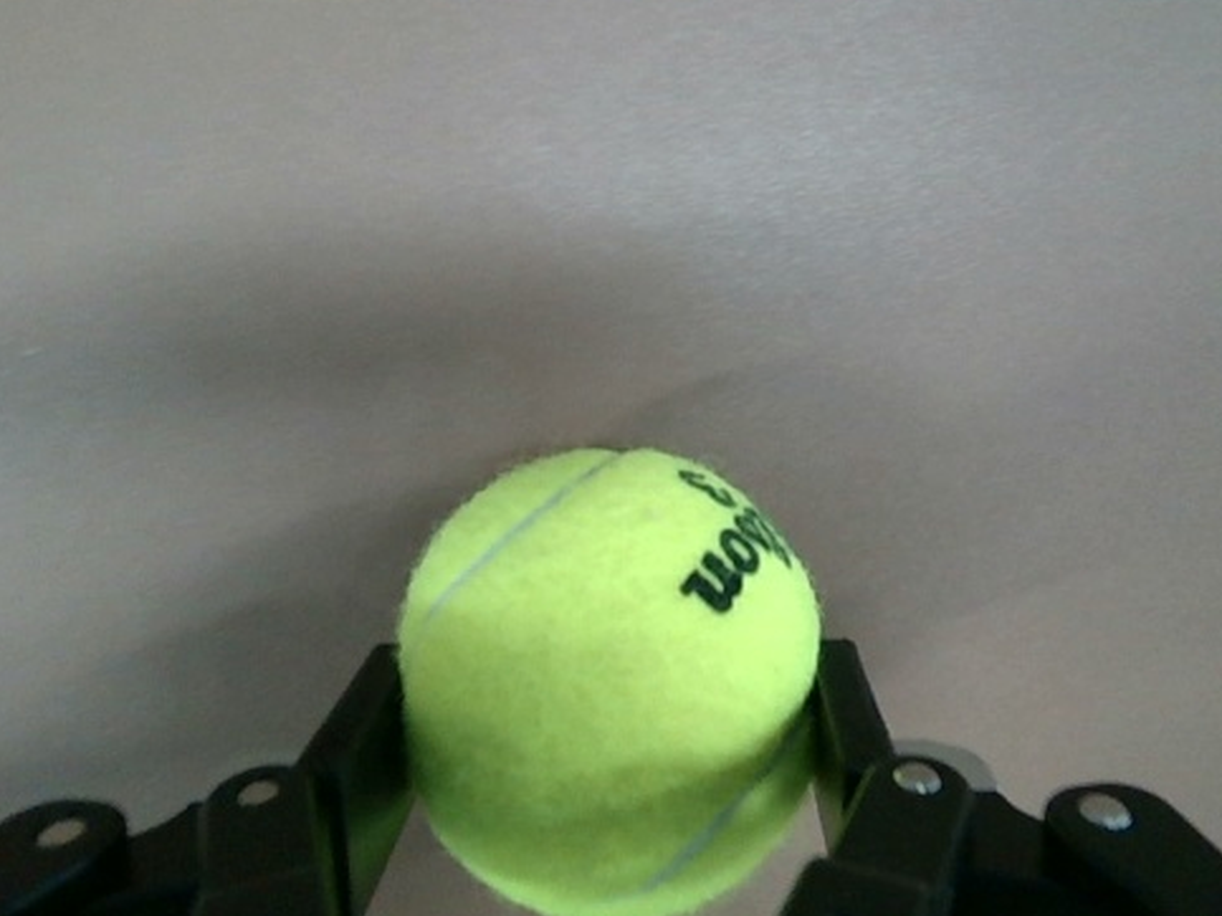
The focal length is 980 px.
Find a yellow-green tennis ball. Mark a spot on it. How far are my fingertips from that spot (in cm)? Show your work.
Where the fingertips would meet: pixel (614, 686), depth ≈ 16.4 cm
Yellow-green tennis ball: pixel (608, 631), depth ≈ 13.3 cm
Ahead = object depth − fingertip depth = 13.3 − 16.4 = -3.1 cm
Right of the fingertips ≈ 0.1 cm
Down from the fingertips ≈ -1.9 cm
Total distance = √(ahead² + right² + down²) = √((-3.1)² + 0.1² + (-1.9)²) = 3.6 cm
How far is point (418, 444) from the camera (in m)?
0.176
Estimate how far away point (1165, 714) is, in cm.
19.6
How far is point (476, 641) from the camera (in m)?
0.136
